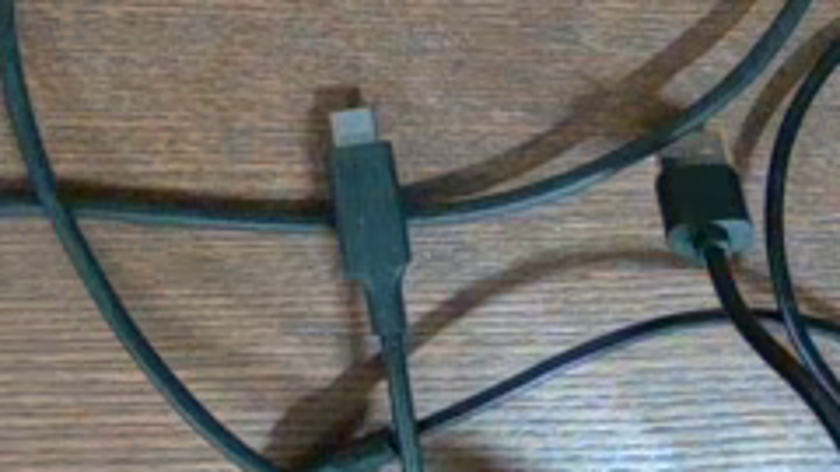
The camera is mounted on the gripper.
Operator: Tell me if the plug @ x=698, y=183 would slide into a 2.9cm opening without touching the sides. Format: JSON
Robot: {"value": true}
